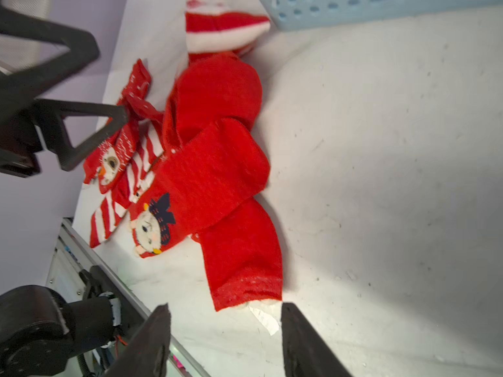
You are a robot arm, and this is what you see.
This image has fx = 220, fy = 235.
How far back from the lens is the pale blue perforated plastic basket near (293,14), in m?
0.195

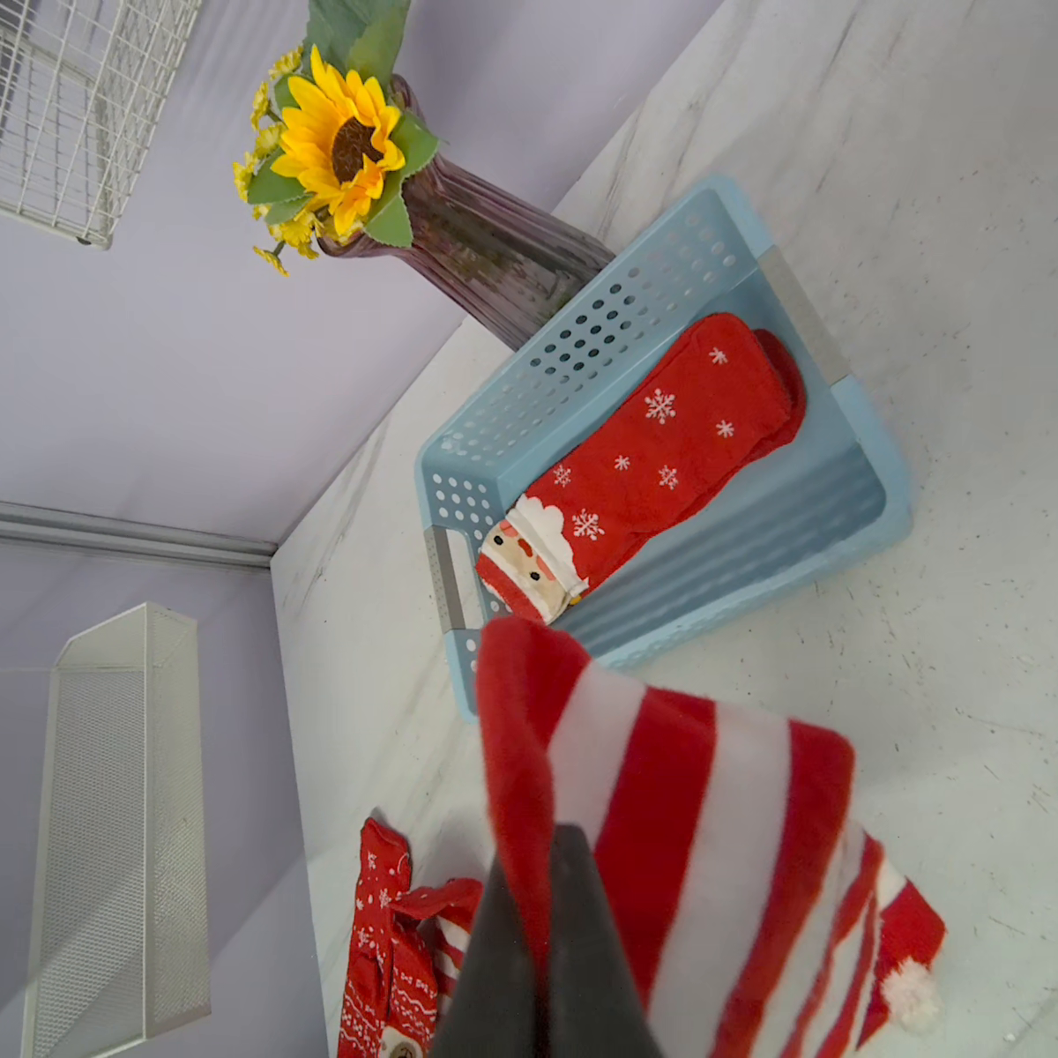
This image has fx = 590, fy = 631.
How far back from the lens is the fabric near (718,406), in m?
0.372

